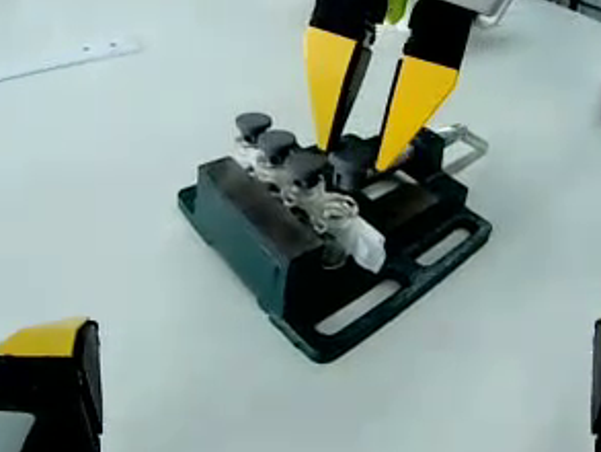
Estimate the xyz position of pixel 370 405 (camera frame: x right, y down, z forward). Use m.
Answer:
(0.028, 0.080, 0.178)

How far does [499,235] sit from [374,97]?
209mm

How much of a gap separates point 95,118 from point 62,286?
181mm

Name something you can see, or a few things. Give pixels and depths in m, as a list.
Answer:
- dark metal vise (333, 264): 0.205 m
- dark rubber stopper (366, 153): 0.172 m

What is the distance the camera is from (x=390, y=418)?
174mm

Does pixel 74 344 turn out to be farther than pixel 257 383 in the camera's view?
No

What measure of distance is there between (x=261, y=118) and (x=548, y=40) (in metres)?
0.88

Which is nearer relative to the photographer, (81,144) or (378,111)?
(81,144)

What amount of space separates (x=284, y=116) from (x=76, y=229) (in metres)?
0.20

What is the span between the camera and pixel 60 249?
22.2 centimetres

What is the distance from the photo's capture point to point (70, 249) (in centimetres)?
22.3

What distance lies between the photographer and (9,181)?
255 millimetres

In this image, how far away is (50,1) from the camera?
588mm

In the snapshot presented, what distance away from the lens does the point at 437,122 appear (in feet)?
1.30

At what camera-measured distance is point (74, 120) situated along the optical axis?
324mm

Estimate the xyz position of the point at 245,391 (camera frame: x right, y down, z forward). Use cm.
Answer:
(-2.5, 7.2, 17.9)

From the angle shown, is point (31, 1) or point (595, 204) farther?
point (31, 1)

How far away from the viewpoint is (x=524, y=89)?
0.50 m
